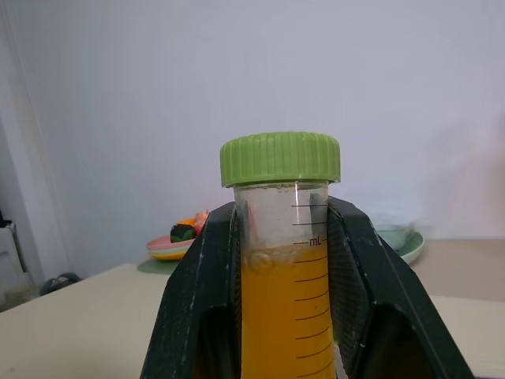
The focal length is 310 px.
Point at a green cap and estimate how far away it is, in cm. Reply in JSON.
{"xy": [282, 155], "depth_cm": 7.9}
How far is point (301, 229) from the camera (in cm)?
8.2
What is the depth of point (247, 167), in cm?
8.1
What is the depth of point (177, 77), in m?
0.791
